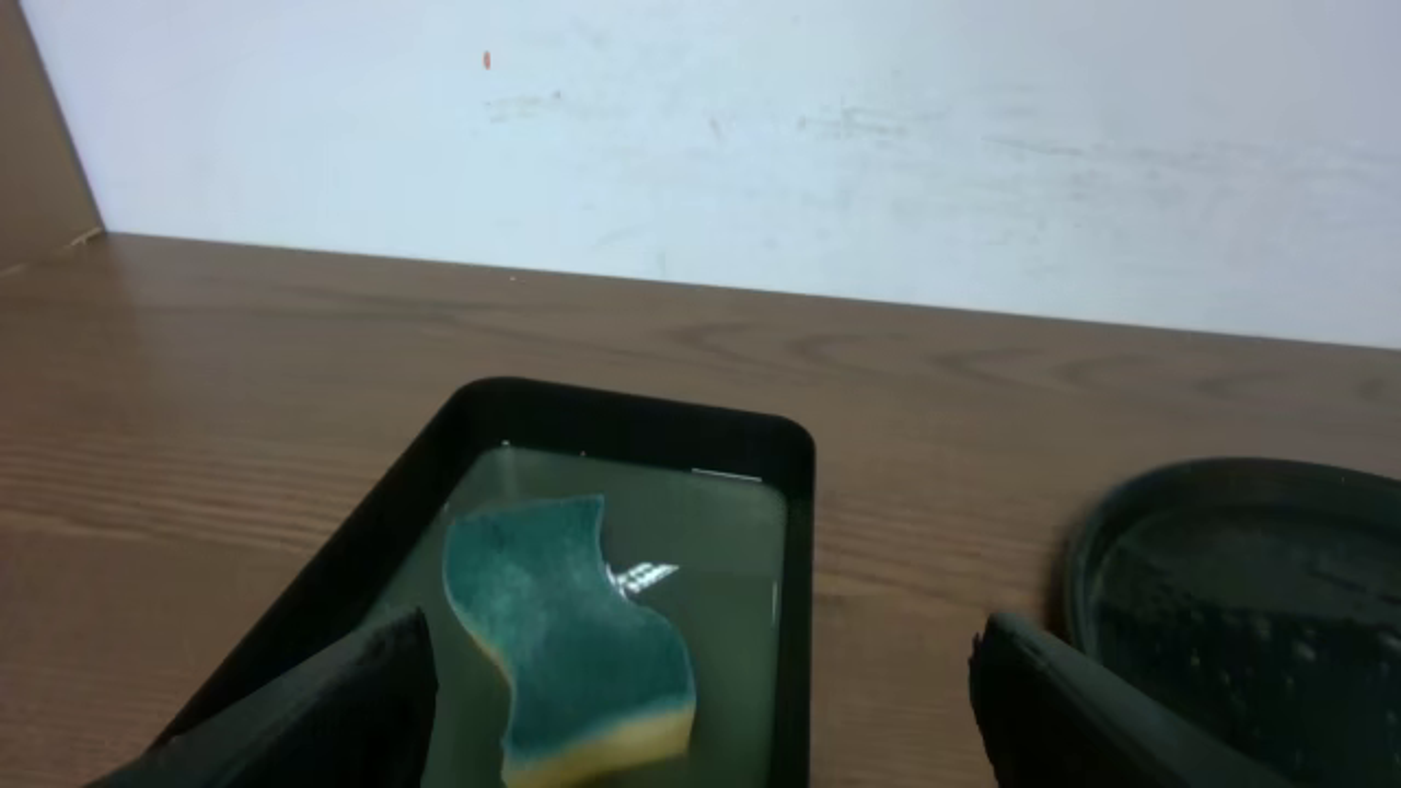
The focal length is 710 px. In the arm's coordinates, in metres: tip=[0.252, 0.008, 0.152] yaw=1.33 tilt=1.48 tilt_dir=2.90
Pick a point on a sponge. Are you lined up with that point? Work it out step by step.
Sponge: at (585, 649)
Spot straight below the gripper: below the image
Offset right in the image ≈ -0.031 m
Offset up in the image ≈ 0.102 m
Image right, in the arm's axes = (cos(yaw), sin(yaw)) = (cos(1.33), sin(1.33)) = (0.238, 0.971)
Image up, in the arm's axes = (-sin(yaw), cos(yaw)) = (-0.971, 0.238)
Move = offset right × image right + offset up × image up = -0.031 × (0.238, 0.971) + 0.102 × (-0.971, 0.238) = (-0.106, -0.006) m
Target = tip + move = (0.252, 0.008) + (-0.106, -0.006) = (0.146, 0.002) m
Distance to move = √((-0.106)² + (-0.006)²) = 0.106 m
Lined up (within 0.02 m)? 0.106 ≥ 0.02, so no
